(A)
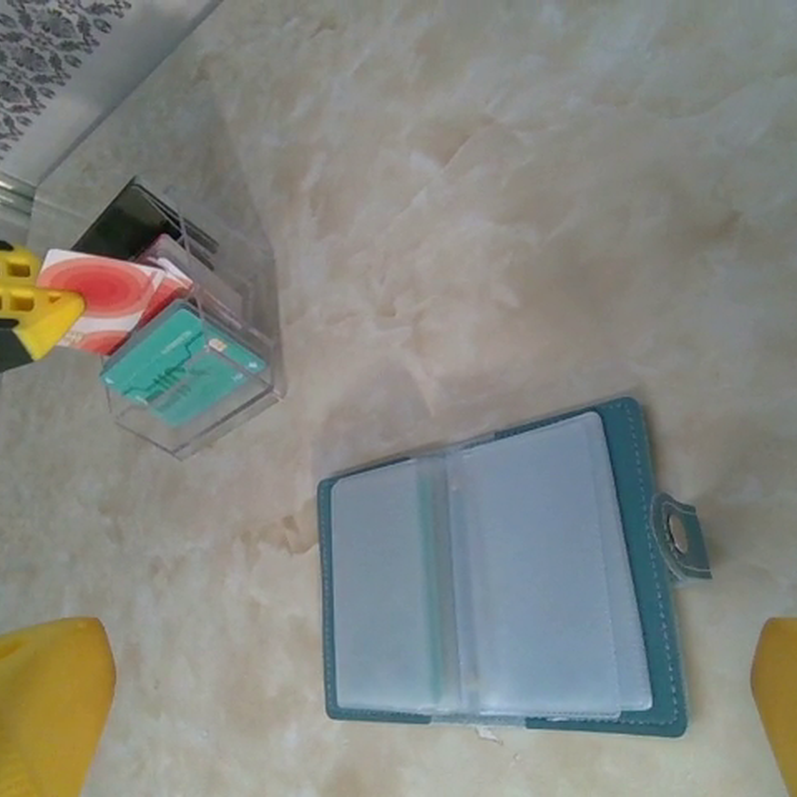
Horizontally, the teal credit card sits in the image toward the left.
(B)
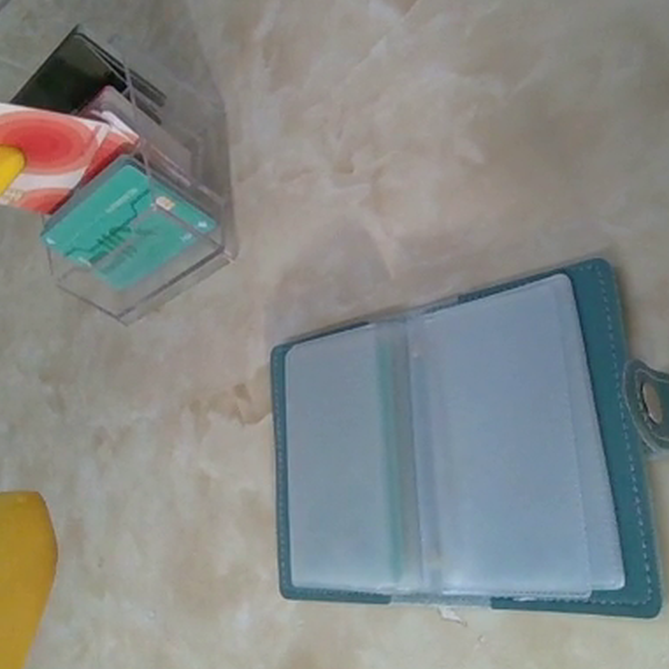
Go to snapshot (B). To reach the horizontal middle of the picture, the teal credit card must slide right.
